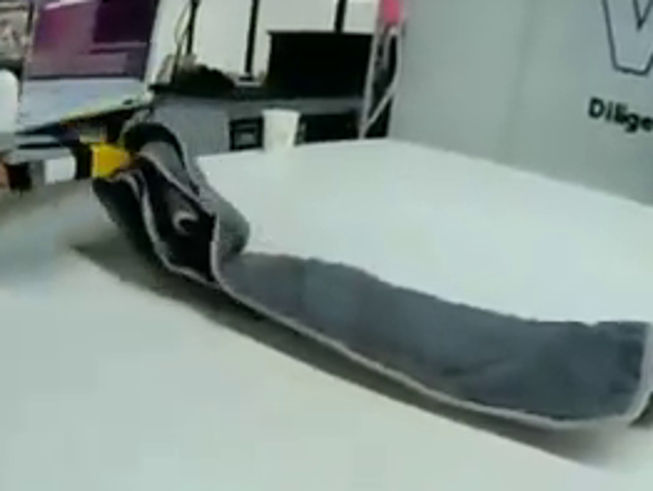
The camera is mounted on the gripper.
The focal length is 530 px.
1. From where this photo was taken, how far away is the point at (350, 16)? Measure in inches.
154.4 inches
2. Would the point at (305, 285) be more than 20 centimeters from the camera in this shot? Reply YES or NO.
YES
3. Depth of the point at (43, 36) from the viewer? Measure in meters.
0.795 meters
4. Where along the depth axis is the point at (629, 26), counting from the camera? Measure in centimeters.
224.2 centimeters
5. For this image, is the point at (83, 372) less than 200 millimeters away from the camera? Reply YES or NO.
NO
